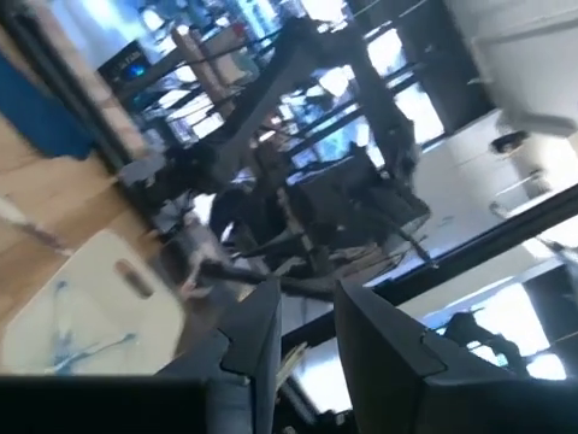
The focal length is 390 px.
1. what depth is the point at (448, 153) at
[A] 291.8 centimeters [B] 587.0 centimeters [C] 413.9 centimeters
[C]
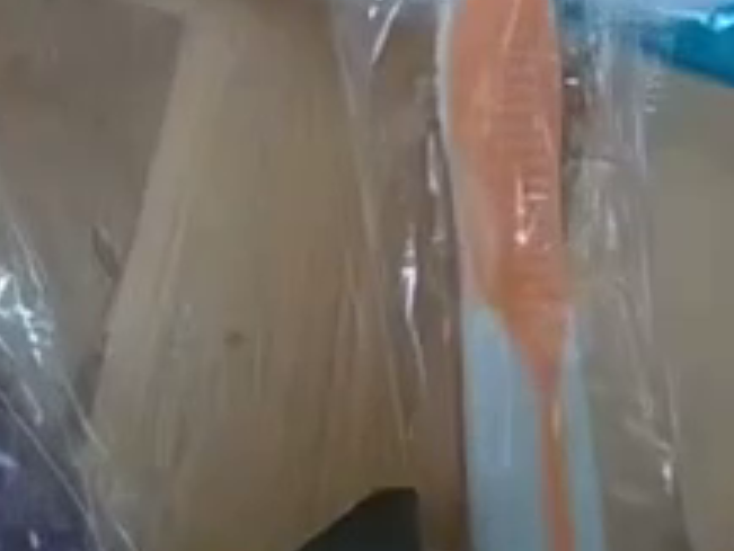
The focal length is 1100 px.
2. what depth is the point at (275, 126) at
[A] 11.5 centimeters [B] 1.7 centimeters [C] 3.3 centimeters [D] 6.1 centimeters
[A]
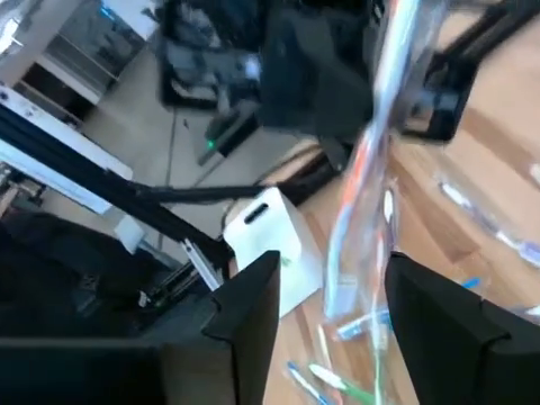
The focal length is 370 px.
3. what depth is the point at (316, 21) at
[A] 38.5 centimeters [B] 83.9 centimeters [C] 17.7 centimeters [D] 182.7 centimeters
[C]
